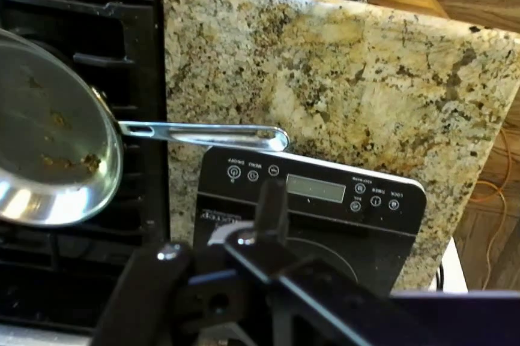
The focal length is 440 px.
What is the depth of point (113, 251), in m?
0.692
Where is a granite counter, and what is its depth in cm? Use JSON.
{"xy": [346, 65], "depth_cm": 52.4}
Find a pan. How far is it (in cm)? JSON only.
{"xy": [28, 125], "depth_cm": 55.0}
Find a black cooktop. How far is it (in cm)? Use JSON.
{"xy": [311, 202], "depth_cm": 57.4}
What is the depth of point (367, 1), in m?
0.593
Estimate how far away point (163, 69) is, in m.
0.538
